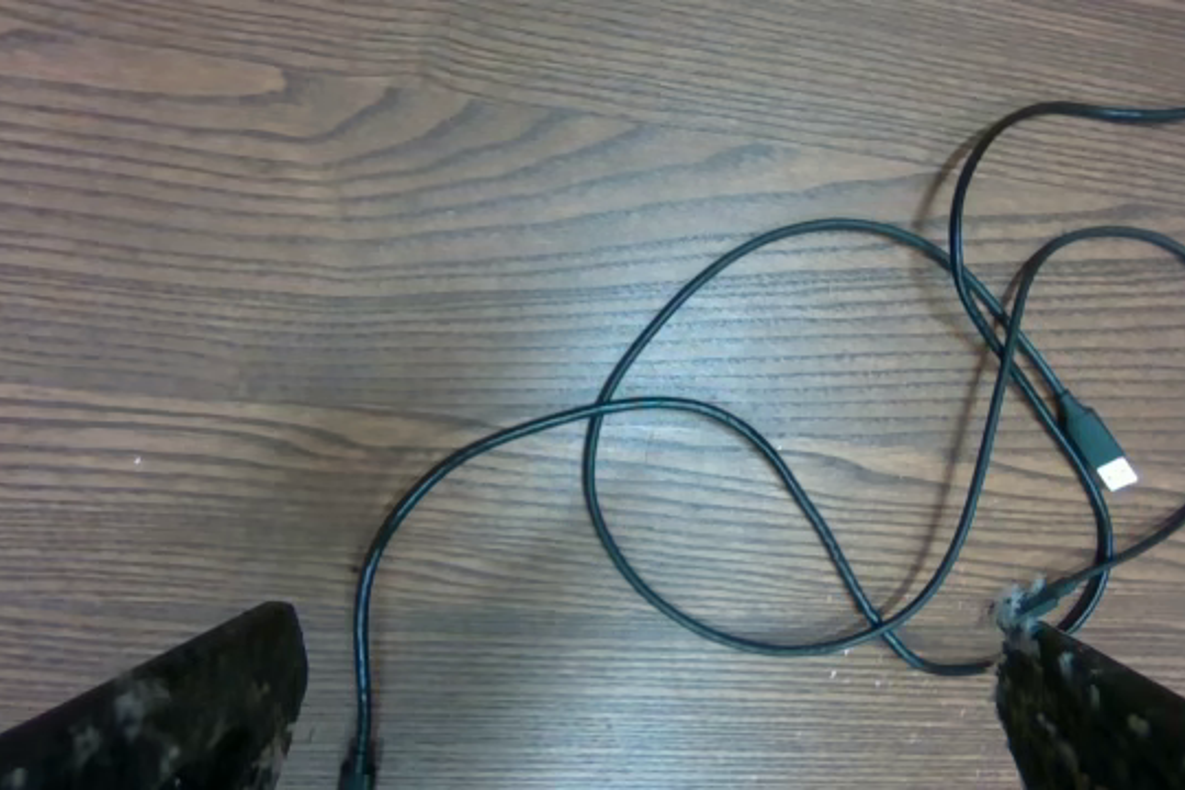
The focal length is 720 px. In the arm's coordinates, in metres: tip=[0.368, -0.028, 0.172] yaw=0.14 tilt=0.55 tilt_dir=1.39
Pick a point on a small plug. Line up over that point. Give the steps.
Small plug: pixel (1087, 431)
Where the gripper would land: (570, 512)
Offset right in the picture ≈ 0.219 m
Offset up in the picture ≈ 0.032 m
Picture right, in the arm's axes = (cos(yaw), sin(yaw)) = (cos(0.14), sin(0.14)) = (0.990, 0.140)
Picture up, in the arm's axes = (-sin(yaw), cos(yaw)) = (-0.140, 0.990)
Move = offset right × picture right + offset up × picture up = 0.219 × (0.990, 0.140) + 0.032 × (-0.140, 0.990) = (0.212, 0.062) m
Target = tip + move = (0.368, -0.028) + (0.212, 0.062) = (0.580, 0.034) m
Length of the move = √(0.212² + 0.062²) = 0.221 m
Lined up already (within 0.02 m)? 0.221 ≥ 0.02, so no
